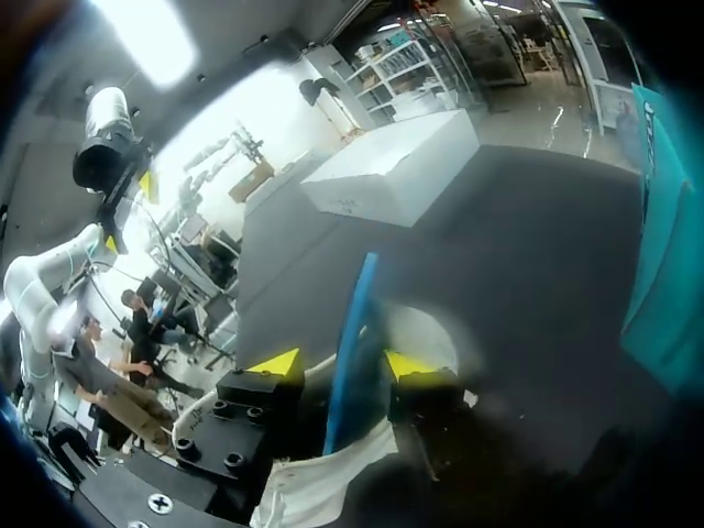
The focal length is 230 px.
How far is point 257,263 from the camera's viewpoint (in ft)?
2.25

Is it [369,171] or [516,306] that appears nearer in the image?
[516,306]

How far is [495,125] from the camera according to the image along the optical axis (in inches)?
78.45

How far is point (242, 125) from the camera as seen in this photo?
1.23 meters

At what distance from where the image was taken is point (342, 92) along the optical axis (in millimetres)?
3856

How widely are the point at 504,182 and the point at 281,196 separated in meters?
1.17

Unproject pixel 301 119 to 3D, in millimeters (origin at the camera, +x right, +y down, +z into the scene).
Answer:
(-845, -2905, 3868)

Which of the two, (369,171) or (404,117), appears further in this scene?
(404,117)

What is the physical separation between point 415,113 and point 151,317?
3.27 meters

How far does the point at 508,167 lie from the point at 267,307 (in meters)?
0.54

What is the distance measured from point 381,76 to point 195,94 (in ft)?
11.08

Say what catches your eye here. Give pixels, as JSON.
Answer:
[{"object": "upright insole", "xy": [360, 295]}]

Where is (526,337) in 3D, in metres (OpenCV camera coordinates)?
(0.161, 0.062, 0.152)

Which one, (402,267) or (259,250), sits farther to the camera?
(259,250)

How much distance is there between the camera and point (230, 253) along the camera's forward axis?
3.88 m

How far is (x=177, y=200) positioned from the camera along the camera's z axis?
128.2 centimetres

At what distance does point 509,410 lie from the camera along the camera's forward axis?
0.12 meters

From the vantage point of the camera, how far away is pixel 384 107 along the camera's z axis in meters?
3.84
